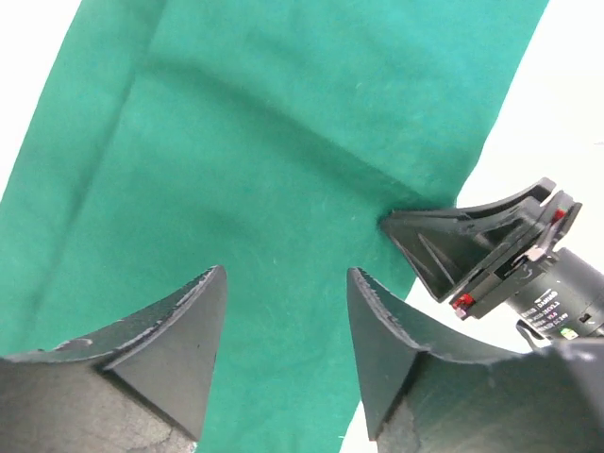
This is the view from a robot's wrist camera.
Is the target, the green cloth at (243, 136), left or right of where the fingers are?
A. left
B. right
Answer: A.
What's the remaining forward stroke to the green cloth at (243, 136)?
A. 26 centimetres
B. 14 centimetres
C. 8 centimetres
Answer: B.
